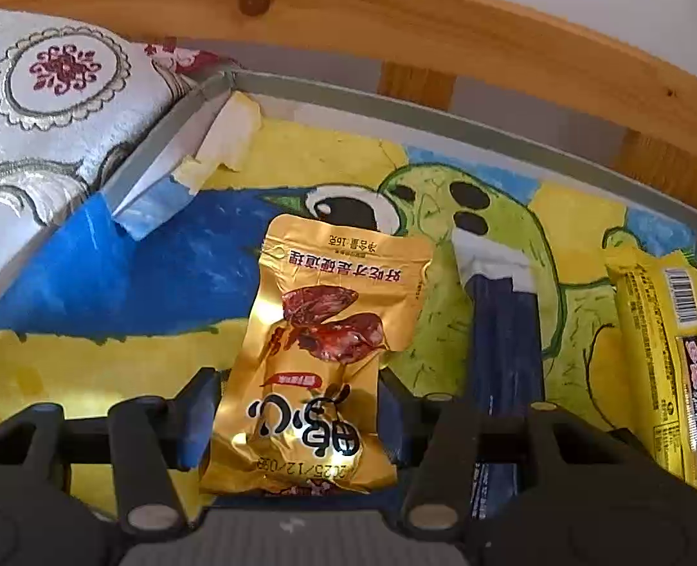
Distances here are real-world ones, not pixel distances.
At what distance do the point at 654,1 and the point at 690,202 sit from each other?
0.163m

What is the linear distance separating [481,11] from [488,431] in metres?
0.251

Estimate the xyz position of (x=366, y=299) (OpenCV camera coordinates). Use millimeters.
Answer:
(6, 5, 159)

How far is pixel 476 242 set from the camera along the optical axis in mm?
232

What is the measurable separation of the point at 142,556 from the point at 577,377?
0.668 ft

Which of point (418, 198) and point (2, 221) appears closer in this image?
point (2, 221)

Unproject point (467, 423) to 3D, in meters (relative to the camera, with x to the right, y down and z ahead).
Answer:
(0.024, 0.028, 0.091)

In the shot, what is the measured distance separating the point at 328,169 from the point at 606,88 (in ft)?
0.642

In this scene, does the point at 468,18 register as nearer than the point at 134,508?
No

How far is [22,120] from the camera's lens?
0.555 ft

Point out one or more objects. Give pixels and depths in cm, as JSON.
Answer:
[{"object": "shallow grey tray", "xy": [477, 132], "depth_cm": 27.9}, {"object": "gold date pouch", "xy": [329, 331], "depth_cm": 15.3}]

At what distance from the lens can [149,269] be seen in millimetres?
195

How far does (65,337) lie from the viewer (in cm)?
15.5

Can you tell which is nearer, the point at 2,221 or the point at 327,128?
the point at 2,221

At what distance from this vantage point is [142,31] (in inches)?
10.06

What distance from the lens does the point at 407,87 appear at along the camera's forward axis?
28.1cm

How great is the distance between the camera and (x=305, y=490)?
0.445ft

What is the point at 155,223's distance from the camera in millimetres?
202
